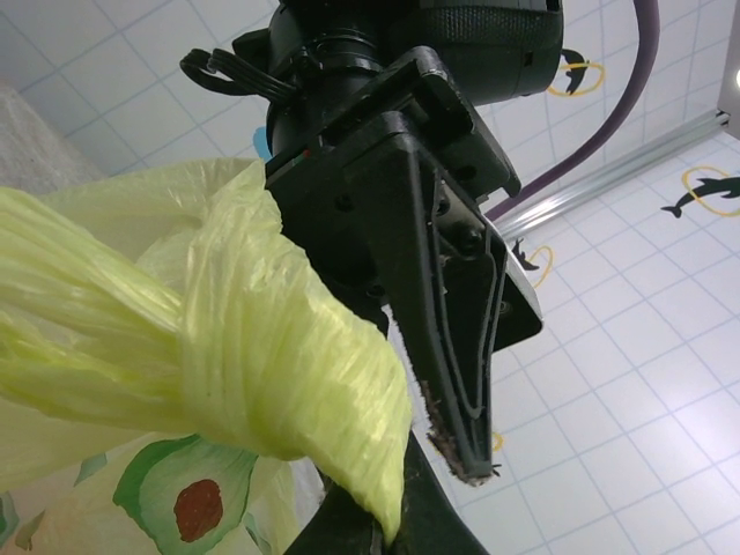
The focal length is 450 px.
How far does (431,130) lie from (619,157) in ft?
2.92

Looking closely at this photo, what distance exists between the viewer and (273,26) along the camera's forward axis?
0.665ft

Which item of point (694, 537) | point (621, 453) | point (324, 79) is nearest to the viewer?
point (324, 79)

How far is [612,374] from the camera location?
67.8cm

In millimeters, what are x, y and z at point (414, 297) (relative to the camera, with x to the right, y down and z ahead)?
(9, 4, 103)

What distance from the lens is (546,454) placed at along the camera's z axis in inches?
25.48

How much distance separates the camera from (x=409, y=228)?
105 millimetres

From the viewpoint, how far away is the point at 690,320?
26.80 inches

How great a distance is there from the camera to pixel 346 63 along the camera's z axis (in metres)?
0.16

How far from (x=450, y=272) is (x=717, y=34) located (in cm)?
90.1

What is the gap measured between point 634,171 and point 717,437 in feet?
1.65

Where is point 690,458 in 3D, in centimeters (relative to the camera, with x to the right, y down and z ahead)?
(41.0, 23.4, 58.0)

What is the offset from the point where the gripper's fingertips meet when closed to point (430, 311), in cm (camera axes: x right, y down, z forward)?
(1.1, -2.7, 0.8)

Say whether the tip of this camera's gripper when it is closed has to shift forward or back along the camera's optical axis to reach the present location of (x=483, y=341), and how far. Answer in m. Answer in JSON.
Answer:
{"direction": "forward", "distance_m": 0.029}

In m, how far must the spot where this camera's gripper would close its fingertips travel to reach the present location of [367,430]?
0.03

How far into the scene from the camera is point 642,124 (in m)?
0.83

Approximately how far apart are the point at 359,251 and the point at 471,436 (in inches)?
2.50

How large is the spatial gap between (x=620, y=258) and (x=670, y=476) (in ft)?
1.18

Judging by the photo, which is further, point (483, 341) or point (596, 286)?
point (596, 286)

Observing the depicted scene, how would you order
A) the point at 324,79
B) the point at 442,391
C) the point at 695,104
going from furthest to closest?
the point at 695,104, the point at 324,79, the point at 442,391

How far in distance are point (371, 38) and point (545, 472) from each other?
63.5 cm

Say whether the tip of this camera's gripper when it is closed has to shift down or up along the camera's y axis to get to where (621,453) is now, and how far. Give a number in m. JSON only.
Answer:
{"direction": "down", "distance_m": 0.206}

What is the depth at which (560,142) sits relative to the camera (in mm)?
807

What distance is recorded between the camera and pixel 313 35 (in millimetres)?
176

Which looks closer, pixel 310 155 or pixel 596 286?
pixel 310 155

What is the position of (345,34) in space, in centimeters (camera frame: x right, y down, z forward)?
(-1.1, -9.4, 17.3)

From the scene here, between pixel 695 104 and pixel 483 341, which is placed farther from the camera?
pixel 695 104
